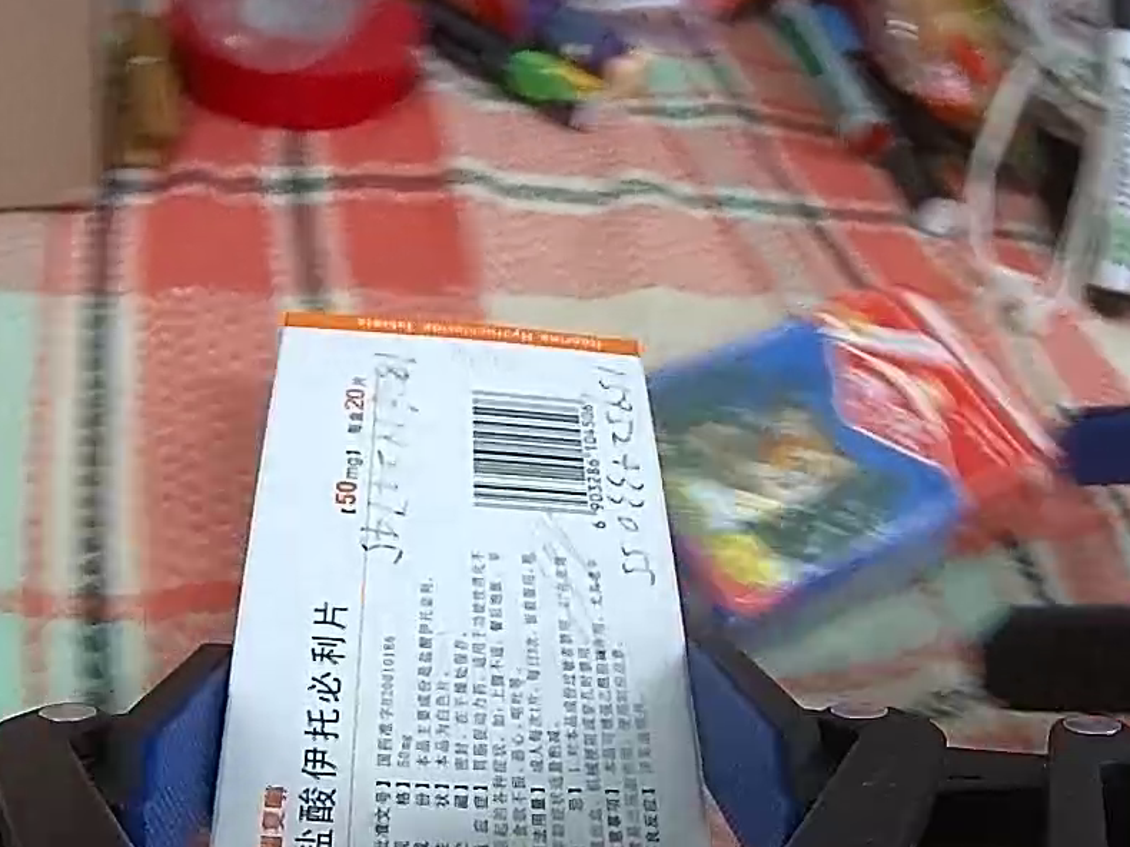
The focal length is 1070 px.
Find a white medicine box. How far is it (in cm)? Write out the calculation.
Location: (457, 625)
Edge pixels: (233, 636), (685, 636)
Span in pixels = 685 - 233 = 452 px
Physical span: about 6.2 cm
Distance = focal length * physical span / span in pixels = 1070 * 6.2 / 452 = 14.7 cm
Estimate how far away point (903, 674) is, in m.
0.197
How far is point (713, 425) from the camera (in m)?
0.205
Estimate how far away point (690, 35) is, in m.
0.371
